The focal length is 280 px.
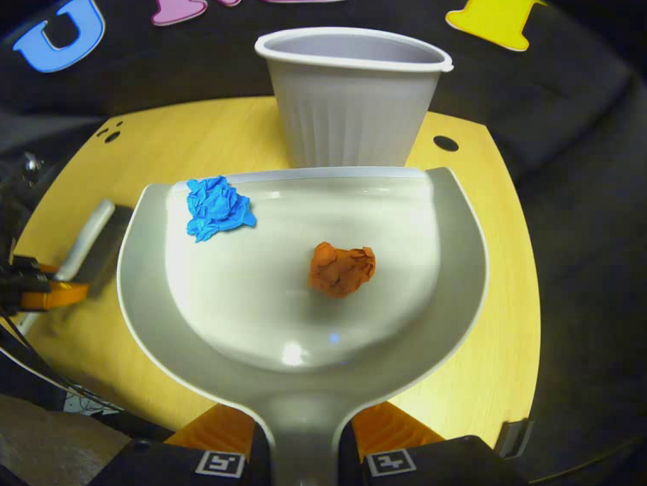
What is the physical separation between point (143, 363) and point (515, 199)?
0.674 metres

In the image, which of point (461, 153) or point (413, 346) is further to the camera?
point (461, 153)

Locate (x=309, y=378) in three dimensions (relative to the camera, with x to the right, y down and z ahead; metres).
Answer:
(-0.006, 0.081, 0.131)

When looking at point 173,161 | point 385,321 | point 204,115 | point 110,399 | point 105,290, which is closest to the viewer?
point 385,321

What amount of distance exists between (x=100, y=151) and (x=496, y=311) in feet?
3.089

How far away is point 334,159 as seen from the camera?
319mm

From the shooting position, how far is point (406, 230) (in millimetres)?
172

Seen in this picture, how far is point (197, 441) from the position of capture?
0.228 feet

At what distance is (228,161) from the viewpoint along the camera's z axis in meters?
0.465

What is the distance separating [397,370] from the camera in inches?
4.71

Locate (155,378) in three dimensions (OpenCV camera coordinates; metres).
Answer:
(-0.215, 0.196, 0.268)

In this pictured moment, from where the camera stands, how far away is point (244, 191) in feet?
0.594

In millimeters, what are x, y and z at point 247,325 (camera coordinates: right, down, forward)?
(-44, 55, 152)

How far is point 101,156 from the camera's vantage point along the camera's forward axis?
509 millimetres

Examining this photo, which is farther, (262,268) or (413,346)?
(262,268)

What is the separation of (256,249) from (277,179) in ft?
0.177

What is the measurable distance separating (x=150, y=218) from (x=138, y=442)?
0.156m

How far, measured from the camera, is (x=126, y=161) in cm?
48.7

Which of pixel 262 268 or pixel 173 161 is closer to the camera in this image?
pixel 262 268

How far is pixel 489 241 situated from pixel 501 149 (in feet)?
1.339

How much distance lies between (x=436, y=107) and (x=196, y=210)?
0.604 meters

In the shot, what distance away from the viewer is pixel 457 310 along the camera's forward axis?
130 mm

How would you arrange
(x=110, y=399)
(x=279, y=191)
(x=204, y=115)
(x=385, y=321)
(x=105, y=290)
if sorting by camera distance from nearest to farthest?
(x=385, y=321), (x=279, y=191), (x=110, y=399), (x=105, y=290), (x=204, y=115)
